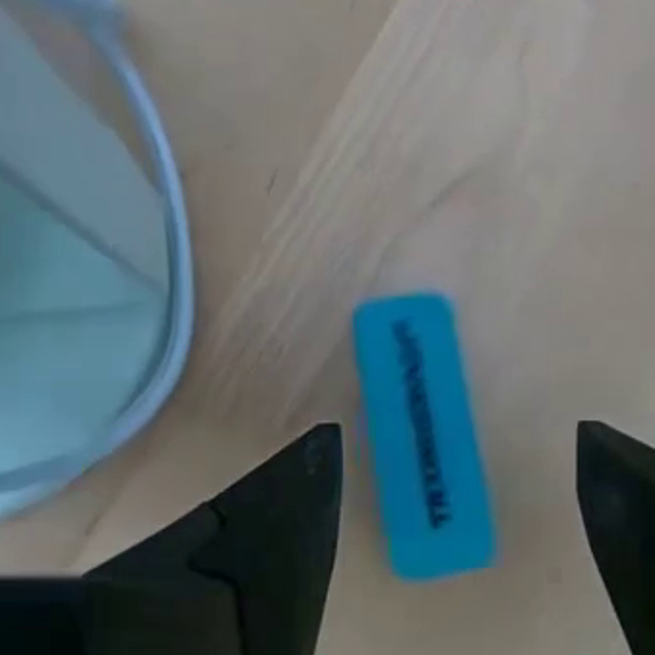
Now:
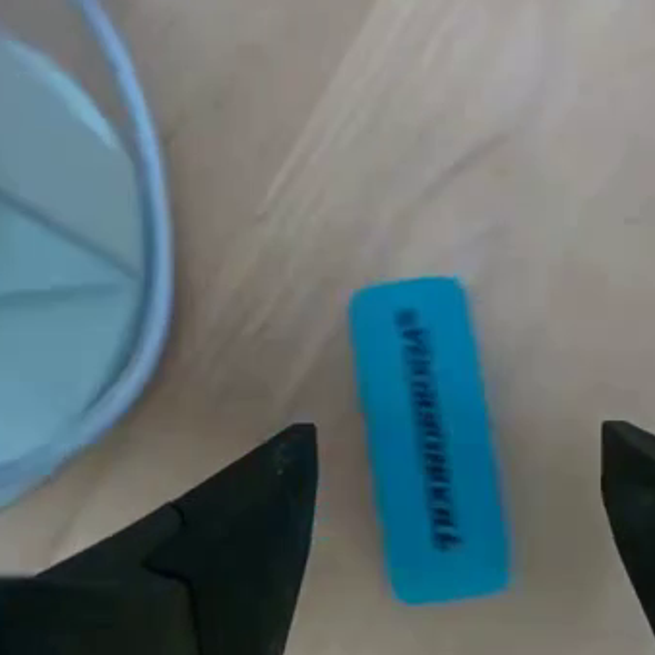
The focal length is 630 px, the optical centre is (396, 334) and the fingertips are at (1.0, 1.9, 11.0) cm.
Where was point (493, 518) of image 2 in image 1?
[479, 501]
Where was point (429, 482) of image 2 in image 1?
[424, 470]
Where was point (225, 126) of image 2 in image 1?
[236, 162]
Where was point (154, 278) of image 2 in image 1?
[177, 295]
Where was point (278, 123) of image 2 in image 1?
[282, 157]
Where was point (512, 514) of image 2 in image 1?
[495, 499]
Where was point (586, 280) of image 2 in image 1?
[555, 292]
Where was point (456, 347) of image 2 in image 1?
[443, 355]
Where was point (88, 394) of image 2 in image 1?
[120, 399]
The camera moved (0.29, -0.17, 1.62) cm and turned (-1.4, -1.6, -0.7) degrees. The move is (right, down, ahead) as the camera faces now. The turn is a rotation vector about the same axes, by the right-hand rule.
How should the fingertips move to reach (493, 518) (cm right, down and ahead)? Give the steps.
In image 1: (479, 501)
Lens distortion: small
With the camera's turn undone = (479, 501) rotated by (1.4, 1.6, 0.7) degrees = (494, 486)
Parallax in y = 486 - 518 = -32 px
Pixels from centre = 486 - 334 = 152 px
Depth = (focal length · move down - pixels from centre · move ahead) / parallax = (630 · (-0.17) - 152 · 1.62) / (-32) = (-107.1 - 246.24) / (-32) = -353.34 / (-32) = 11.0 cm
Right of the camera = (x - centre x) · depth / focal length = (493 - 396) · 11.0 / 630 = 1.7 cm
Down from the camera = (y - centre y) · depth / focal length = (518 - 334) · 11.0 / 630 = 3.2 cm
From the fingertips = (right, down, depth) - fingertips = (1.7, 3.2, 11.0) - (1.0, 1.9, 11.0) = (0.7, 1.3, 0.0) cm
Between the fingers? maybe
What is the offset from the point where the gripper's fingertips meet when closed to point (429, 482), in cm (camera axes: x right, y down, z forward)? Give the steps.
In image 1: (424, 470)
Lens distortion: small
With the camera's turn undone = (424, 470) rotated by (1.4, 1.6, 0.7) degrees = (440, 455)
Parallax in y = 455 - 482 = -27 px
Pixels from centre = 455 - 334 = 121 px
Depth = (focal length · move down - pixels from centre · move ahead) / parallax = (630 · (-0.17) - 121 · 1.62) / (-27) = (-107.1 - 196.02) / (-27) = -303.12 / (-27) = 11.2 cm
Right of the camera = (x - centre x) · depth / focal length = (429 - 396) · 11.2 / 630 = 0.6 cm
Down from the camera = (y - centre y) · depth / focal length = (482 - 334) · 11.2 / 630 = 2.6 cm
From the fingertips = (right, down, depth) - fingertips = (0.6, 2.6, 11.2) - (1.0, 1.9, 11.0) = (-0.4, 0.7, 0.2) cm
Between the fingers? yes
